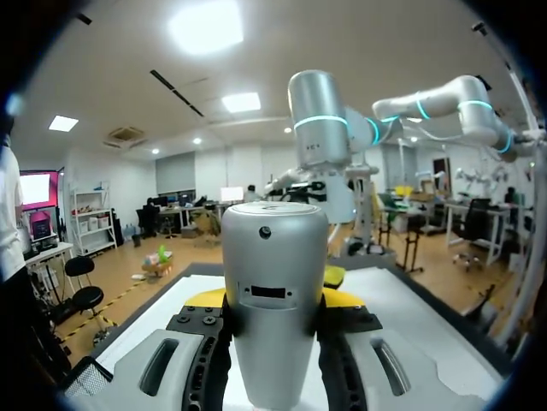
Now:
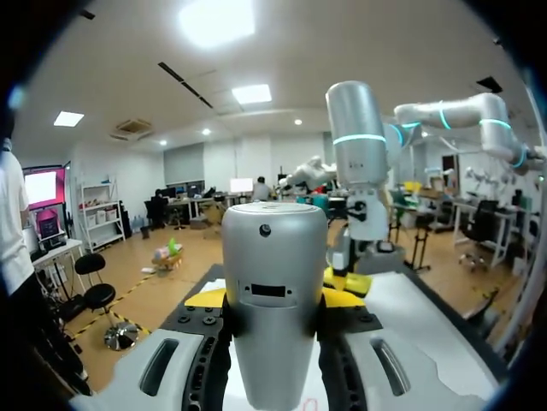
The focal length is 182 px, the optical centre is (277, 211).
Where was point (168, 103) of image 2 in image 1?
[160, 111]
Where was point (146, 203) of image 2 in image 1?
[138, 211]
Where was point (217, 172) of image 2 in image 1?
[208, 181]
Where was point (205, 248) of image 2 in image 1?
[195, 256]
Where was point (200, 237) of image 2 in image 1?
[191, 246]
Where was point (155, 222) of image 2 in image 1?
[146, 230]
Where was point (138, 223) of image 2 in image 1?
[130, 232]
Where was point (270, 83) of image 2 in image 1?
[259, 91]
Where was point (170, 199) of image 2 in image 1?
[162, 208]
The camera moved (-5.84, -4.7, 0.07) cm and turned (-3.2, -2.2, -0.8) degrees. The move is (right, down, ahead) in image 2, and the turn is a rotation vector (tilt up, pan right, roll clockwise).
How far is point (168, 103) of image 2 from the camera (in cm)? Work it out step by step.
In image 1: (160, 111)
Lens distortion: too large to triangulate
Depth by eye: about 228.8 cm
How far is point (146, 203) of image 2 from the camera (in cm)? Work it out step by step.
In image 1: (138, 211)
Lens distortion: too large to triangulate
Depth by eye: about 426.6 cm
